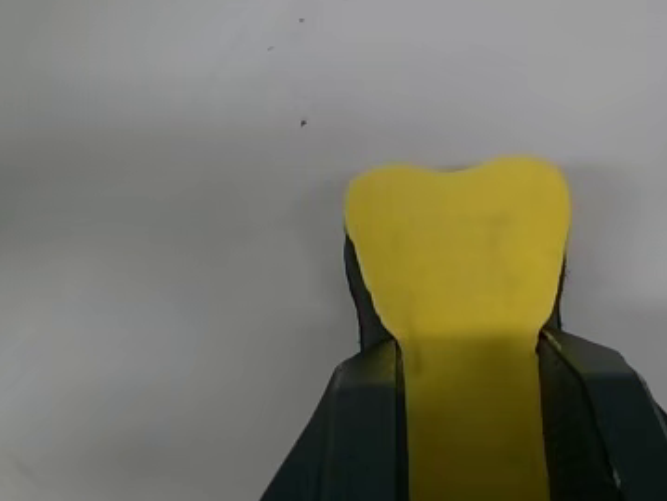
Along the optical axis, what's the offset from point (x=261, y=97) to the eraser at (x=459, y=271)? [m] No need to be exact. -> -0.04
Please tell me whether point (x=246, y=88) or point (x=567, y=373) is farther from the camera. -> point (x=246, y=88)
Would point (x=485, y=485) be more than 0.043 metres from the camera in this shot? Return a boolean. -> True
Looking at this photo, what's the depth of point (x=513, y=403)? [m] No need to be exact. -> 0.09
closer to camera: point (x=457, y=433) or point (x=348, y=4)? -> point (x=457, y=433)
